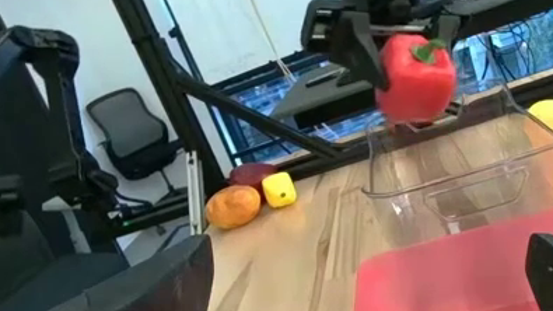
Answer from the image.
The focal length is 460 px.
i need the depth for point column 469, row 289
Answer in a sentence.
The distance between the lens and point column 469, row 289 is 0.326 m.

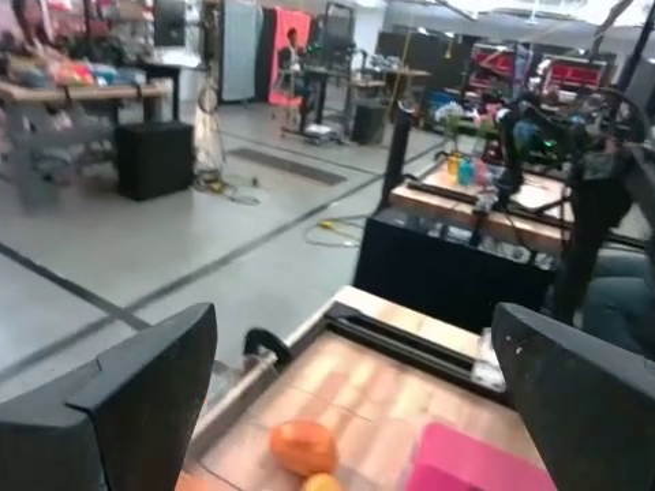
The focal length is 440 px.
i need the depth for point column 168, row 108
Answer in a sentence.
The distance between the lens and point column 168, row 108 is 3.951 m.

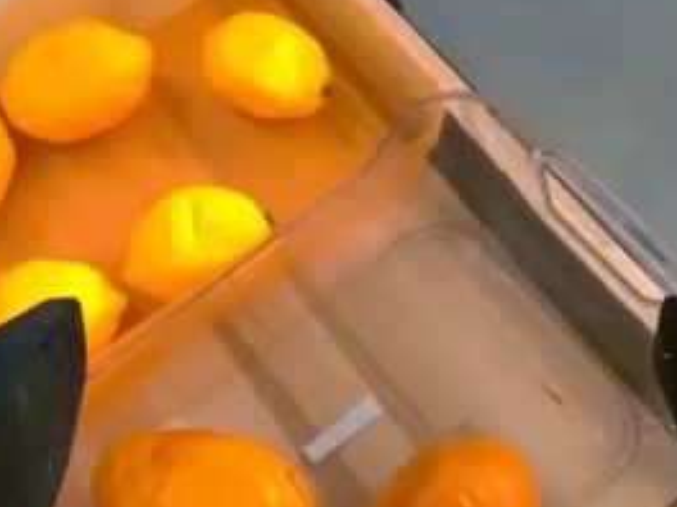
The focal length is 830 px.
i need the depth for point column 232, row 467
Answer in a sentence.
The distance between the lens and point column 232, row 467 is 0.324 m.

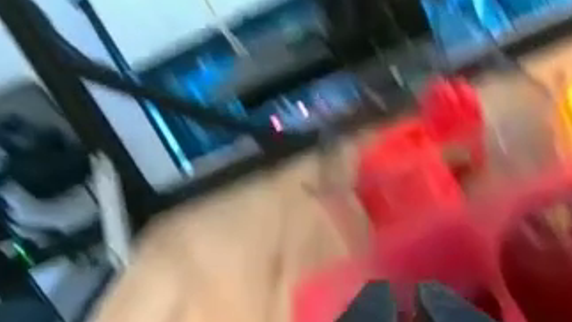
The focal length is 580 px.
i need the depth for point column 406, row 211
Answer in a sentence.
The distance between the lens and point column 406, row 211 is 0.362 m.

